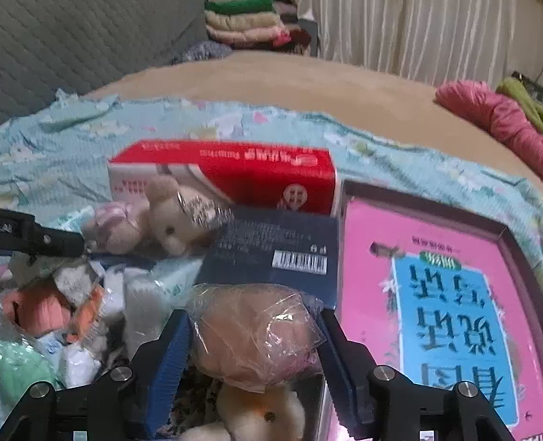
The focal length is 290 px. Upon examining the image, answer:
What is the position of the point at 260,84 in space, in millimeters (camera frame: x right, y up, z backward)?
(-28, 389, -777)

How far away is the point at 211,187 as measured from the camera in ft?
0.665

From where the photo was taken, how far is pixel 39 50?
0.512 meters

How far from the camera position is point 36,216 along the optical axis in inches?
10.41

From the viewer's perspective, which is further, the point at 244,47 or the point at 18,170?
the point at 244,47

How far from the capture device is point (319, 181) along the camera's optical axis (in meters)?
0.196

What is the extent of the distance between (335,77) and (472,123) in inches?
21.66

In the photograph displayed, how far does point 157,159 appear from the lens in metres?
0.209

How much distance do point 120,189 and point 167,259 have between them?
0.293ft

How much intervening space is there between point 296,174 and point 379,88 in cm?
102.3

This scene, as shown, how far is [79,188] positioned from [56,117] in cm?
35.7

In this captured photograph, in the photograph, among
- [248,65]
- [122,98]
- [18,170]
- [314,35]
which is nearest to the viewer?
[18,170]

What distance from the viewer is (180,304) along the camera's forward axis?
0.125 meters

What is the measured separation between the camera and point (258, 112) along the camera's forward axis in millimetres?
538

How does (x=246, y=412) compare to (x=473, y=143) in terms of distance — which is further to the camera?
(x=473, y=143)

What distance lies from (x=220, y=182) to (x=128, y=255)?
8.0 cm

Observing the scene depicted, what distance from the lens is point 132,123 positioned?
19.76 inches

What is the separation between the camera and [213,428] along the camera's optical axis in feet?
0.352

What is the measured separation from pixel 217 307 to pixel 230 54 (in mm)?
1648

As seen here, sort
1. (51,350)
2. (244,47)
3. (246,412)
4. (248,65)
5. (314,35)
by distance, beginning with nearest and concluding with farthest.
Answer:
(246,412), (51,350), (248,65), (244,47), (314,35)

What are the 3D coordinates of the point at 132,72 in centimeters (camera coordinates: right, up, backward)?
(-53.4, 59.5, -95.7)

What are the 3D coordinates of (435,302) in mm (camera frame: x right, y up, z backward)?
(140, -66, -214)
